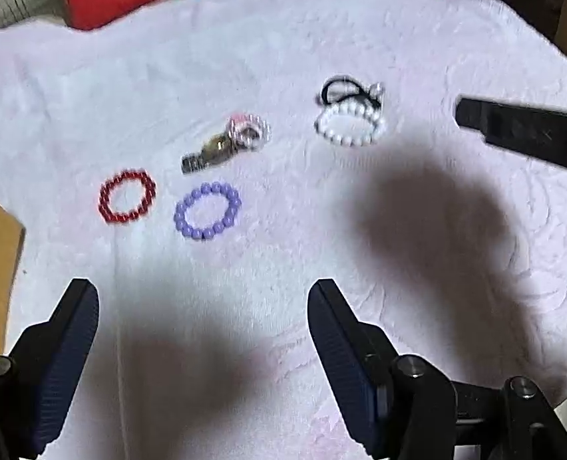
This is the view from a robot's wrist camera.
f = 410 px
<question>Point to the pale pink embossed cloth, then give the depth in cm. (Use "skip" if it's out of view.)</question>
<answer>x=334, y=258, 30.6 cm</answer>
